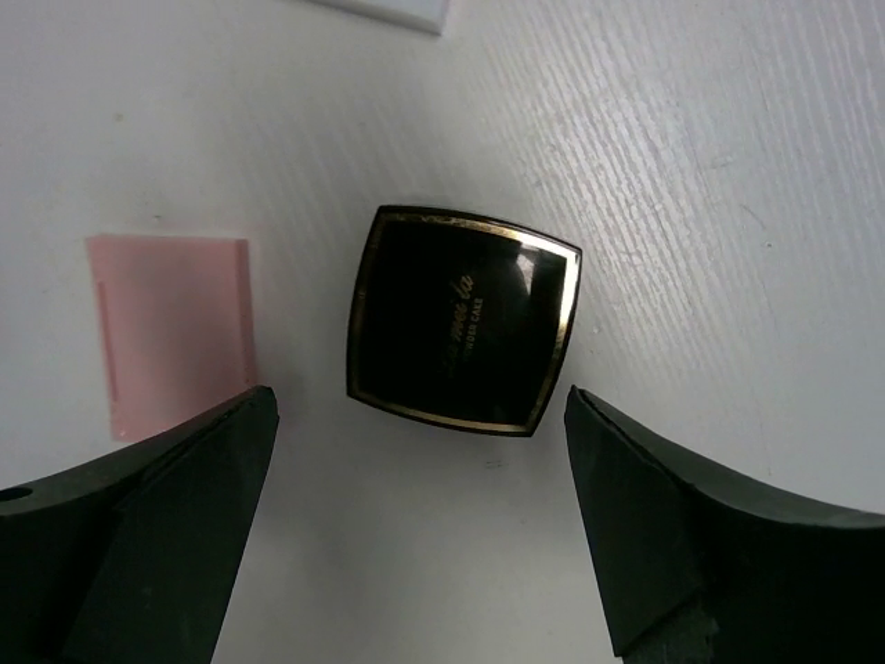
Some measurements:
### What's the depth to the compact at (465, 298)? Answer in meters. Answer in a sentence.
From the lens, the compact at (465, 298) is about 0.160 meters away.

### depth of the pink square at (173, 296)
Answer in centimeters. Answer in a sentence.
The pink square at (173, 296) is at a depth of 17.9 centimeters.

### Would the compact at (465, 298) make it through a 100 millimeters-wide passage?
yes

